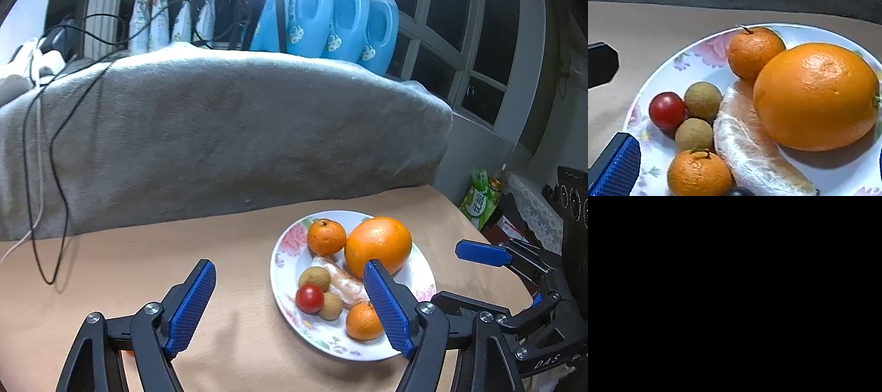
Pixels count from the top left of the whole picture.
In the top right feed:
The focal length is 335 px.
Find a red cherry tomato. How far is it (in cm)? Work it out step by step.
Pixel: (666, 111)
Endpoints: (652, 99), (682, 123)
Size in the image = √((682 - 652)² + (123 - 99)²) = 38 px
Physical size ≈ 2.5 cm
Depth = focal length · physical size / size in the image = 335 · 2.5 / 38 = 22.0 cm
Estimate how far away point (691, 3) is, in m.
0.346
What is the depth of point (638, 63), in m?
0.295
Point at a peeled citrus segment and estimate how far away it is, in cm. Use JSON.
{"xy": [755, 156], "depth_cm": 18.5}
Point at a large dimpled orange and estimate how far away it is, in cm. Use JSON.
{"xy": [816, 95], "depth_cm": 16.8}
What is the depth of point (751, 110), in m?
0.221
